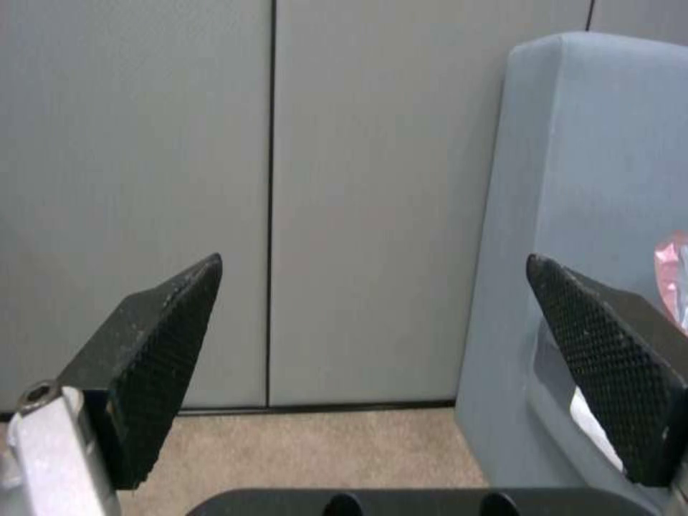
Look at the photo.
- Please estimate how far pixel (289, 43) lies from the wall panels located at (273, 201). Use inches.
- About 7.6 inches
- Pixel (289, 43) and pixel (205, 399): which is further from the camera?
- Pixel (205, 399)
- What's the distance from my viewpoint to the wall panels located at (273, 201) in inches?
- About 24.0 inches
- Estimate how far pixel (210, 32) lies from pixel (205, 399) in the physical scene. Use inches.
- About 20.1 inches
